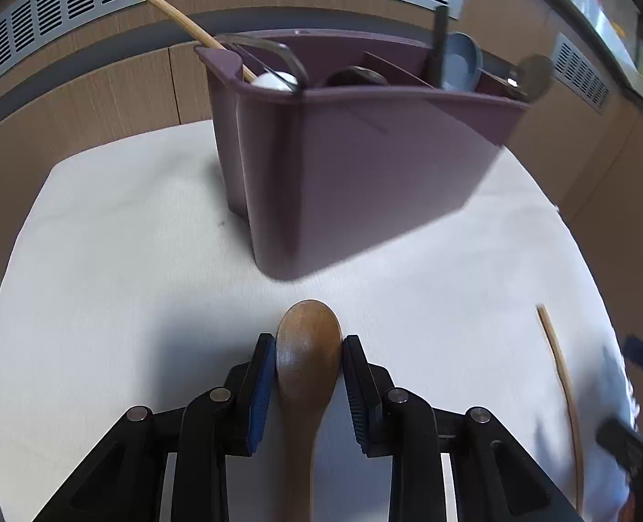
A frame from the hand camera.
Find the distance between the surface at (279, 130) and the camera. 70 millimeters
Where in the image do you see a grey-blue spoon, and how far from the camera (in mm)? (461, 65), 146 millimeters
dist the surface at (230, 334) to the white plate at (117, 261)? This image doesn't seem to have a white plate in it.
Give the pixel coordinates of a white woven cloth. (124, 242)
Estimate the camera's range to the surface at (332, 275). 154 millimeters
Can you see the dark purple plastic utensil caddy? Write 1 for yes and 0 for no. 1
